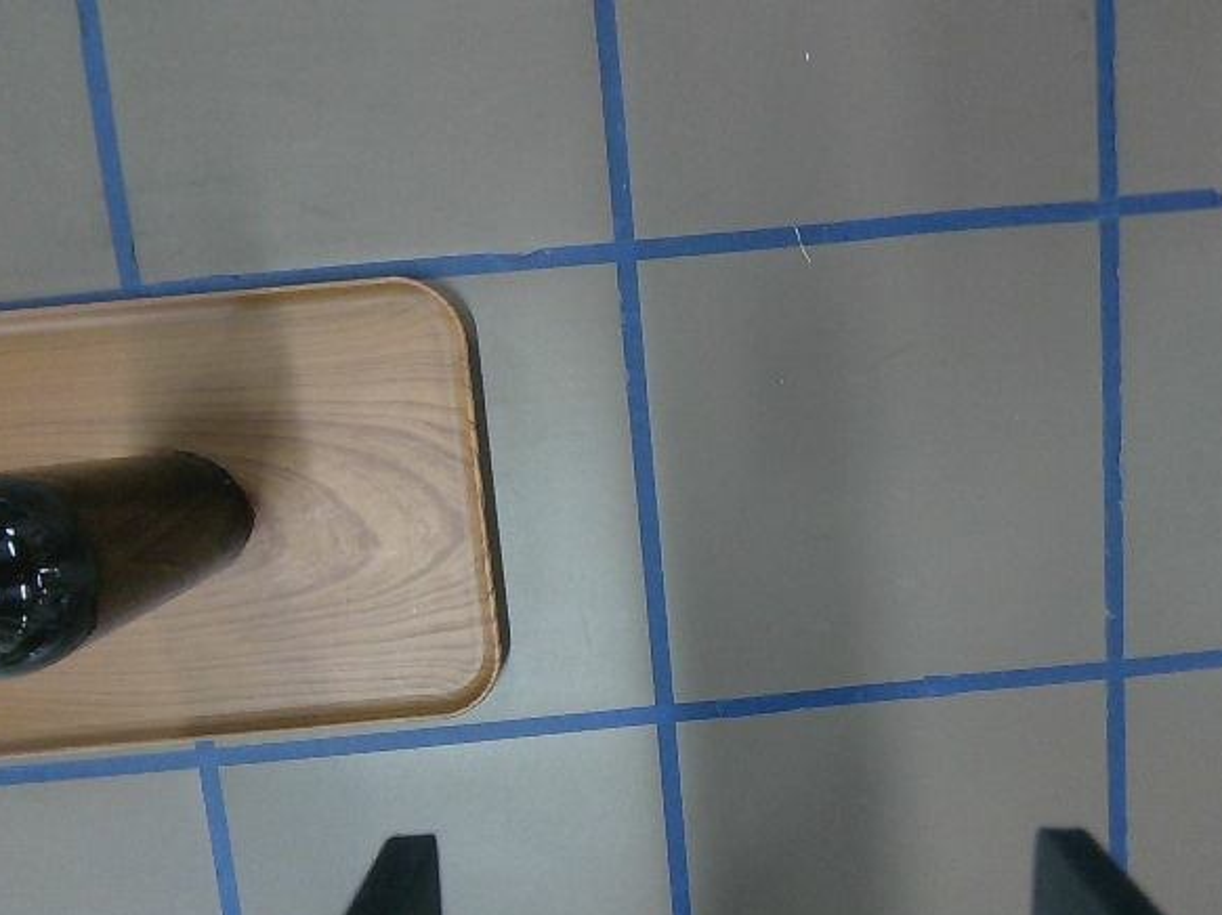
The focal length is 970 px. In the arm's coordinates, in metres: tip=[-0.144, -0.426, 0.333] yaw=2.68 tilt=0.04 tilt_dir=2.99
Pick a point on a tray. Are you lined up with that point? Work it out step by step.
Tray: at (376, 483)
Going straight down, the gripper lands at: (659, 551)
Gap right in the image ~ -0.143 m
Gap up in the image ~ 0.038 m
Image right, in the arm's axes = (cos(yaw), sin(yaw)) = (cos(2.68), sin(2.68)) = (-0.895, 0.445)
Image up, in the arm's axes = (-sin(yaw), cos(yaw)) = (-0.445, -0.895)
Move = gap right * image right + gap up * image up = -0.143 * (-0.895, 0.445) + 0.038 * (-0.445, -0.895) = (0.111, -0.098) m
Target = tip + move = (-0.144, -0.426) + (0.111, -0.098) = (-0.033, -0.524) m
Length of the move = sqrt(0.111**2 + (-0.098)**2) = 0.148 m
Lined up (within 0.02 m)? 0.148 >= 0.02, so no
